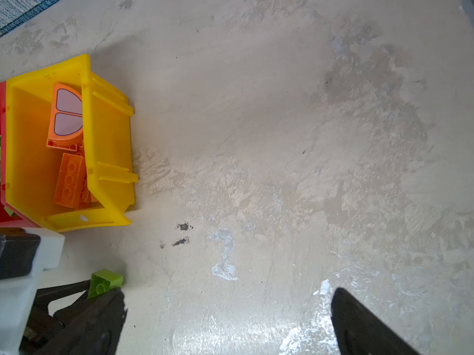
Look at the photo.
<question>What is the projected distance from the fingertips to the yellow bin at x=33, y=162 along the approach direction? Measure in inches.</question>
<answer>about 7.4 in</answer>
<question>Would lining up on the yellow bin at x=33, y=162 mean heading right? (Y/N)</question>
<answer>N</answer>
